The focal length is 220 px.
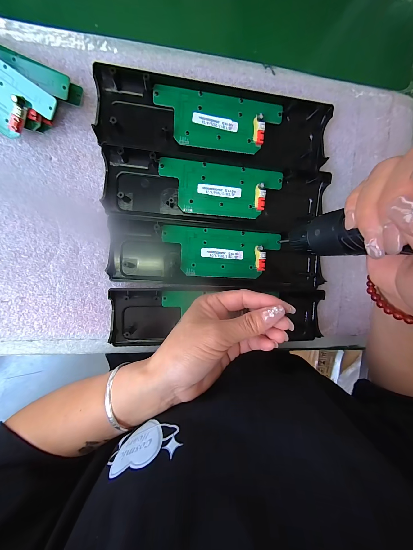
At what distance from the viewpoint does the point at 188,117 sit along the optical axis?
0.743 ft

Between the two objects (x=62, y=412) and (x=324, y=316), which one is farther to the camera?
(x=324, y=316)

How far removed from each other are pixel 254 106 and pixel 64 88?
185mm

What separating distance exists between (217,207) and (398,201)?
172mm

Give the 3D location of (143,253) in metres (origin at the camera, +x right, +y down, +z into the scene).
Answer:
(-0.069, -0.024, 0.240)

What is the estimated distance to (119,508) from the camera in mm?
132

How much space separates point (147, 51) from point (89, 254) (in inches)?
8.71

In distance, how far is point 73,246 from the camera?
0.23 metres

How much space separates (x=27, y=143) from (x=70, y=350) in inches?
8.77

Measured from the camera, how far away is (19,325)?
8.94 inches

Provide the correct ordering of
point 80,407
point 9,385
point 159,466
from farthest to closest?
1. point 9,385
2. point 80,407
3. point 159,466

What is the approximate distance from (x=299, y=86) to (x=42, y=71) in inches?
10.40

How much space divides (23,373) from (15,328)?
44.36 inches

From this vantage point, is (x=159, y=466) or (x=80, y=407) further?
(x=80, y=407)

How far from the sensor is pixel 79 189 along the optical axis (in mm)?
230

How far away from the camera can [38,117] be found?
203 millimetres

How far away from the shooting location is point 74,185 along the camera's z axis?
0.751ft

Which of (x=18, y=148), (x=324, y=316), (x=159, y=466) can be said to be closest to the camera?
(x=159, y=466)

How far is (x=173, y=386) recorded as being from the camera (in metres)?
0.17

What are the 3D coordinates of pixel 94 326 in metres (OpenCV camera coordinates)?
(-0.125, 0.057, 0.242)

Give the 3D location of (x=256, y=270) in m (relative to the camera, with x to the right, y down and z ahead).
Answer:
(0.058, -0.005, 0.254)

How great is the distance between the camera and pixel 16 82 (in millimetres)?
193

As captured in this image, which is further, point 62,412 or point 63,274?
point 63,274
